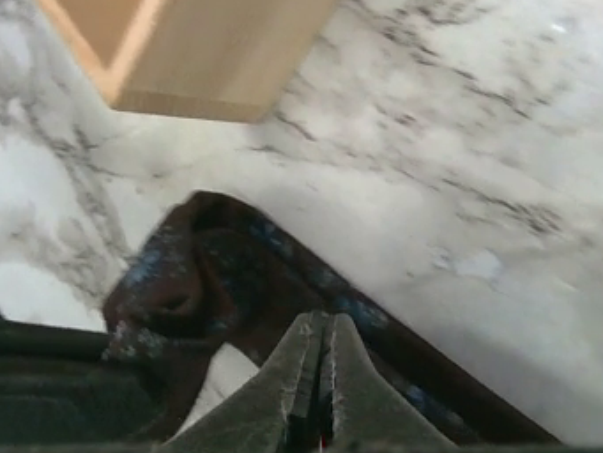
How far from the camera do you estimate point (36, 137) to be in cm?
30.1

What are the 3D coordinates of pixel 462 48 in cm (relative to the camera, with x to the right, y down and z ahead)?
(4.0, -4.4, 16.8)

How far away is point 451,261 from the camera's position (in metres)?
0.173

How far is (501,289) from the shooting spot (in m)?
0.164

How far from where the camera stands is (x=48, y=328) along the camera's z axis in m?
0.138

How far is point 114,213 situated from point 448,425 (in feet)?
0.511

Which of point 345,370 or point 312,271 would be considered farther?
point 312,271

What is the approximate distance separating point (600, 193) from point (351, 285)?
0.074 m

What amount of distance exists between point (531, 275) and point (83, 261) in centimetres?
18.6

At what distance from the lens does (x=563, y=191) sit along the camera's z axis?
15.3cm

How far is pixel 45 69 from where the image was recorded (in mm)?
294

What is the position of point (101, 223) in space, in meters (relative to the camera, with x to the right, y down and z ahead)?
(-0.076, -0.001, 0.273)

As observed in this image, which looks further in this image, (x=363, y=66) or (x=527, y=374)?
(x=363, y=66)

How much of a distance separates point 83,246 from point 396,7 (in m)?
0.163

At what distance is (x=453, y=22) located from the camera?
169mm

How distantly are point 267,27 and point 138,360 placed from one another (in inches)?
3.70

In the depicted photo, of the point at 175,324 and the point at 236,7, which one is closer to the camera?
the point at 175,324

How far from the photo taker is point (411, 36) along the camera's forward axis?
17.8cm

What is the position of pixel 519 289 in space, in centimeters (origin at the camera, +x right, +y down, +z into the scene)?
(5.2, 1.5, 16.1)

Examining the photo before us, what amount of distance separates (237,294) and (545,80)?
90 millimetres

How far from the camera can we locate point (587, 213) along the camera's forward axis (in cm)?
14.9

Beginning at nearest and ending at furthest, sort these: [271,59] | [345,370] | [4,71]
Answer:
[345,370], [271,59], [4,71]

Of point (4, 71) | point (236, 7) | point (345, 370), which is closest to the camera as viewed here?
point (345, 370)
